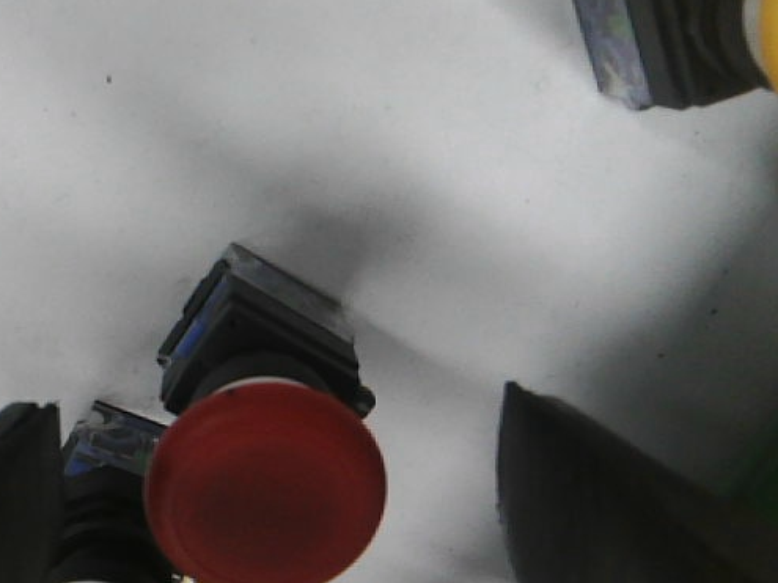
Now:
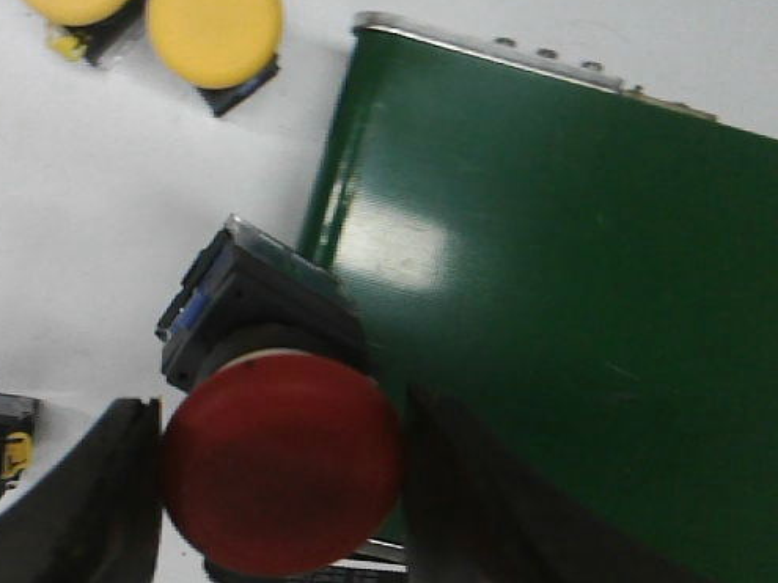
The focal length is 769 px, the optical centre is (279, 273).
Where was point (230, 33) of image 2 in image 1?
out of view
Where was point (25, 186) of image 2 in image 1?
[273, 131]
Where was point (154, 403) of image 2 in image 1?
on the gripper
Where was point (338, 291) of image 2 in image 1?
moved
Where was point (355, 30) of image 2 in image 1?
out of view
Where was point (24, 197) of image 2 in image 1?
[266, 148]
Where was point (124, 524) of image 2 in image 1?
on the gripper
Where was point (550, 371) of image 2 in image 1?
out of view
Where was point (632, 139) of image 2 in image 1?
out of view
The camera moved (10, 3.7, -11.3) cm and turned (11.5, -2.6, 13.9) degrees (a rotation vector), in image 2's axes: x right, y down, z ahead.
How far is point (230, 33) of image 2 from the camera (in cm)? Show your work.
Match in image 1: out of view, so can't triangulate
Estimated depth ≈ 22.2 cm
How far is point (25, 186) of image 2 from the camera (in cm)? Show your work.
Match in image 1: (273, 131)
Lens distortion: small
Without the rotation = (273, 131) rotated by (-11.5, 2.6, -13.9) degrees = (293, 287)
Parallax in x = 293 - 25 = 268 px
Pixels from centre = 293 - 279 = 14 px
Depth = (focal length × move right - pixels from centre × move ahead) / parallax = (769 × 10 - 14 × (-11.3)) / 268 = (7690 - (-158.2)) / 268 = 7848.2 / 268 = 29.3 cm
